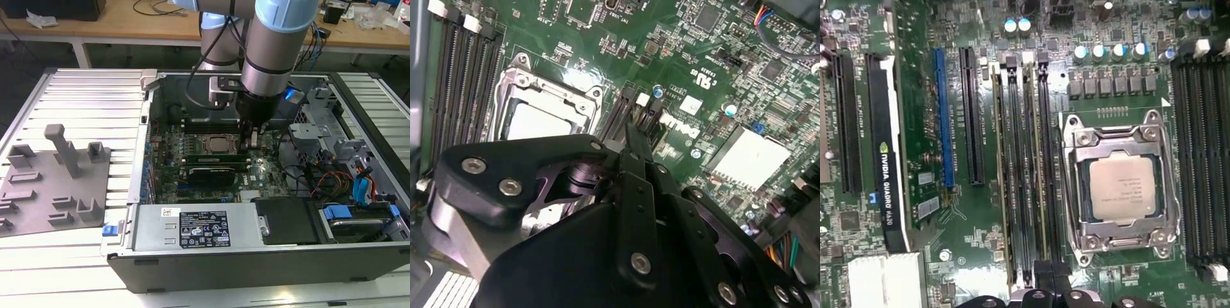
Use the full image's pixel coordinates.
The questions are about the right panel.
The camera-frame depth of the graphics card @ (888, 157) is 13.2 cm.
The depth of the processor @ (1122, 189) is 19.6 cm.
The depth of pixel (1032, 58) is 18.7 cm.
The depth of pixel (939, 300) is 19.9 cm.
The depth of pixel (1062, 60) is 20.5 cm.
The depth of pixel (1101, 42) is 20.6 cm.
